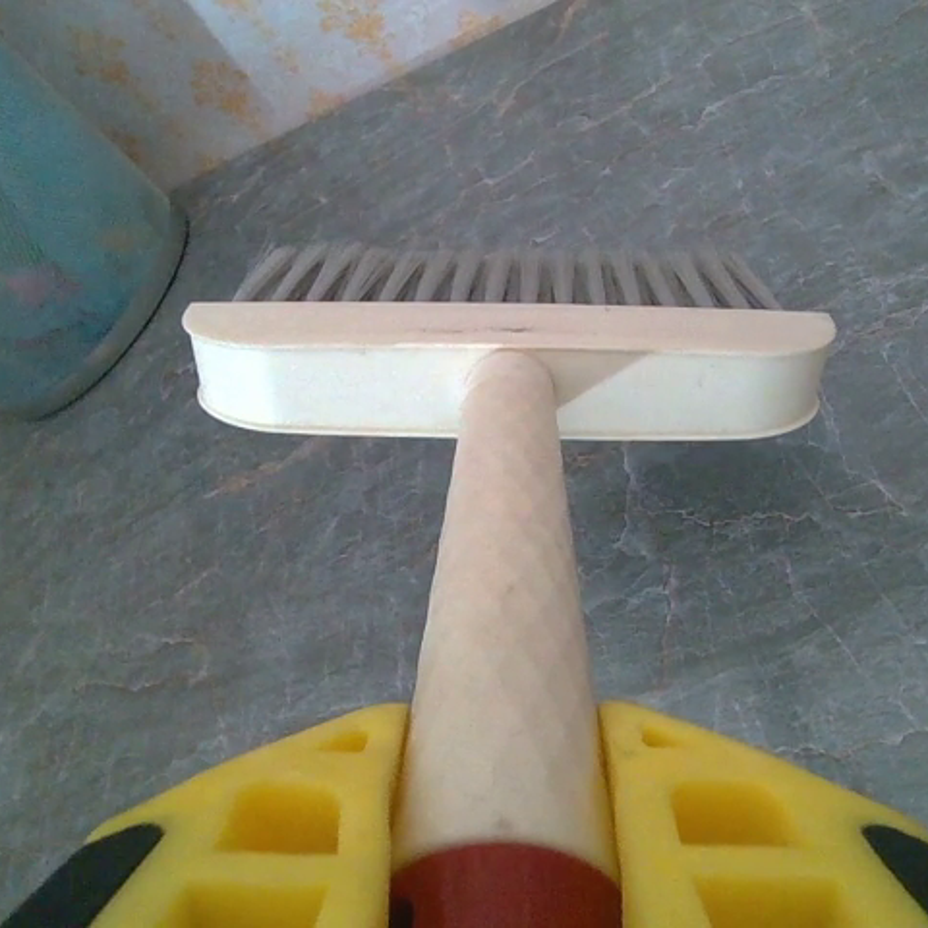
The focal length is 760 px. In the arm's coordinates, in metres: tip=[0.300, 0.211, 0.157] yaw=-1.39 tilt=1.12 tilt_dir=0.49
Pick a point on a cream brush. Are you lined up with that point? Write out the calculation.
Cream brush: pixel (511, 368)
Where the gripper would land if it went straight down: (511, 741)
Error right in the image ≈ -0.014 m
Error up in the image ≈ 0.082 m
Image right, in the arm's axes = (cos(yaw), sin(yaw)) = (cos(-1.39), sin(-1.39)) = (0.180, -0.984)
Image up, in the arm's axes = (-sin(yaw), cos(yaw)) = (0.984, 0.180)
Move = error right · image right + error up · image up = -0.014 · (0.180, -0.984) + 0.082 · (0.984, 0.180) = (0.078, 0.029) m
Target = tip + move = (0.300, 0.211) + (0.078, 0.029) = (0.378, 0.240) m
Distance to move = √(0.078² + 0.029²) = 0.083 m
Lined up (within 0.02 m)? 0.083 ≥ 0.02, so no
